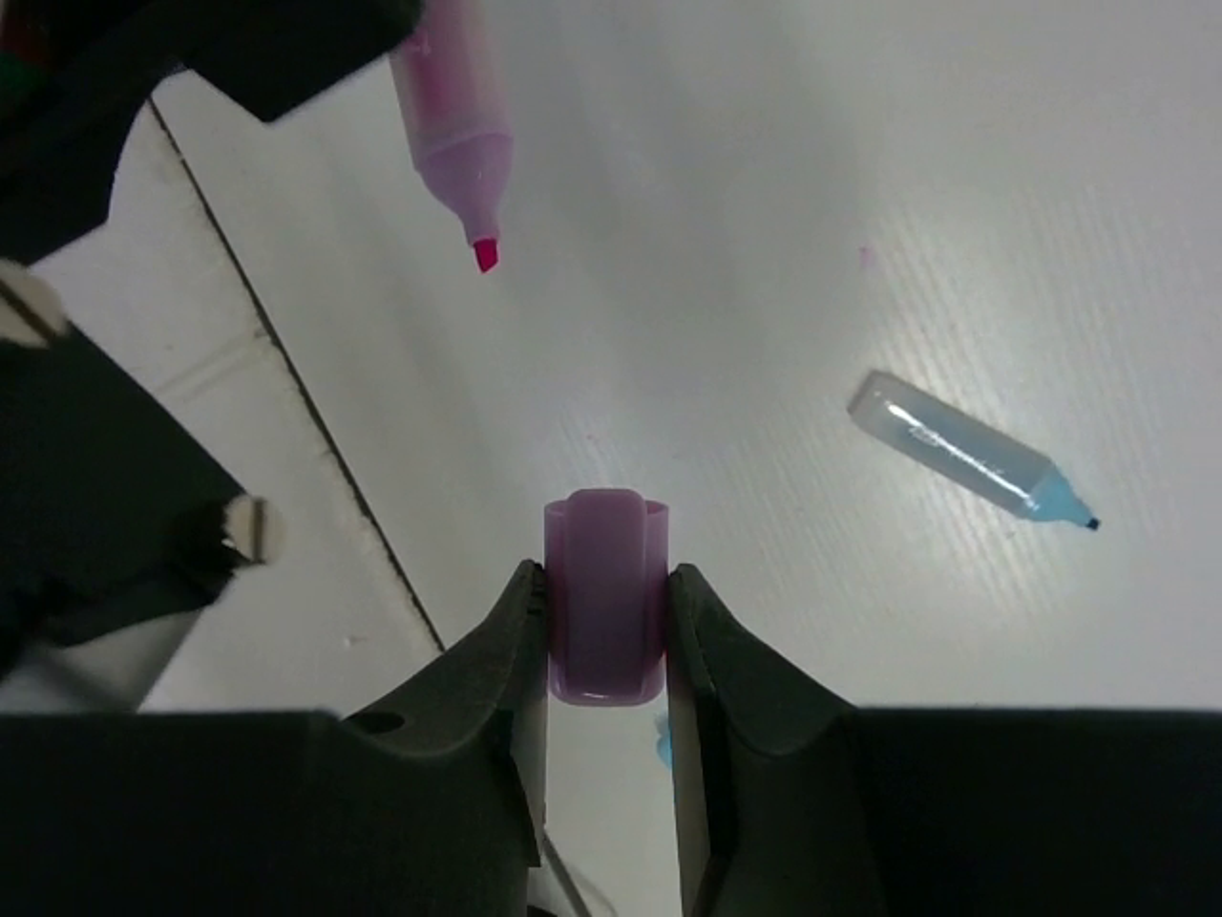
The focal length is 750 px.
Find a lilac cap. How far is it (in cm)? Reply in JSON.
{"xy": [604, 558], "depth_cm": 13.6}
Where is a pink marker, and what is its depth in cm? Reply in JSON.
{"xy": [461, 138], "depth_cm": 15.4}
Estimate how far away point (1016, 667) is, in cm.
31.8
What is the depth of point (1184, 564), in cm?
28.9
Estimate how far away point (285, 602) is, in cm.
40.8
